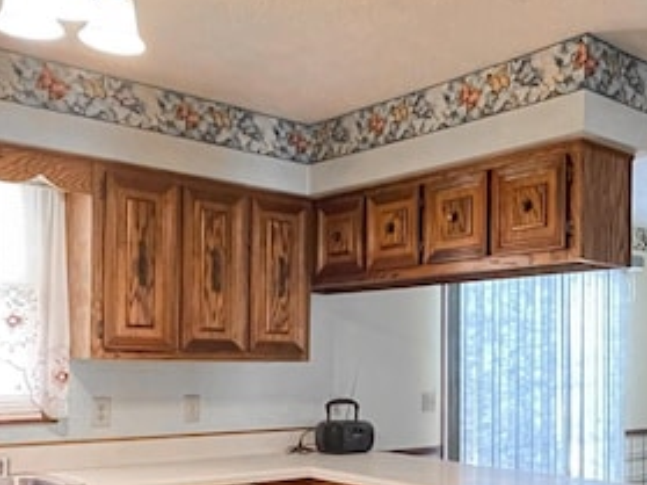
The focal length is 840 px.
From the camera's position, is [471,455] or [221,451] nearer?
[221,451]

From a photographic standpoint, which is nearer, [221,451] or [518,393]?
[221,451]

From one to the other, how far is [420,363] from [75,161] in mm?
1989

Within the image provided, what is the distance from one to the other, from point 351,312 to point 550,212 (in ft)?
5.17

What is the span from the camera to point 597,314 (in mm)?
5391

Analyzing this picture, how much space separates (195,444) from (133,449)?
0.29 metres

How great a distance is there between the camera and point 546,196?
285 cm

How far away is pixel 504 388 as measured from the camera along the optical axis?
4.83 metres

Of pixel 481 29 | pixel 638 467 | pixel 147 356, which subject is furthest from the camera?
pixel 638 467

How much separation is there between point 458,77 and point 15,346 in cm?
194

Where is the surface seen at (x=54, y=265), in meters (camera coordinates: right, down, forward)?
(-1.03, 0.11, 3.45)

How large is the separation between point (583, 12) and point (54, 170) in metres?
1.96

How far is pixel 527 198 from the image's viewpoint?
2926 mm

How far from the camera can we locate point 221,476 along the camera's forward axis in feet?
10.2

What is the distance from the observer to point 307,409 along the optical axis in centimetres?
403

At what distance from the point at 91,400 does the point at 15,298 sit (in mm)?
484

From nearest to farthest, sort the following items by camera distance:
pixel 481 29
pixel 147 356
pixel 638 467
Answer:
pixel 481 29 < pixel 147 356 < pixel 638 467

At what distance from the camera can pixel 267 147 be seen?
390 cm

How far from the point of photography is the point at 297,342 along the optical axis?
3810 mm

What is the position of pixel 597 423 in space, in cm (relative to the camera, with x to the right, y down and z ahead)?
(181, 119, 530)

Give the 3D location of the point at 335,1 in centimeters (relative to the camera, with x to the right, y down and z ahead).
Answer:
(5, -71, 266)

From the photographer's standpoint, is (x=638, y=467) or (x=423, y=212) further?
(x=638, y=467)

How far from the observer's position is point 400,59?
3.10 metres
